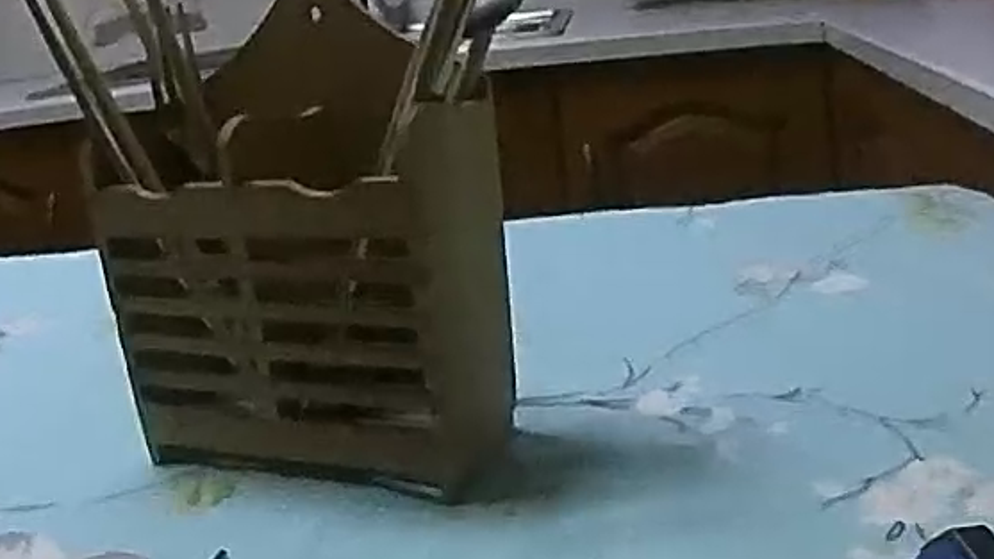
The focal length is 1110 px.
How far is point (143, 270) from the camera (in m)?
0.415
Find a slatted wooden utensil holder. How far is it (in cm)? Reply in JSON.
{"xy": [306, 309], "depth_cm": 38.8}
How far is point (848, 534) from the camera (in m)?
0.317
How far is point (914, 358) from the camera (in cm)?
43.6
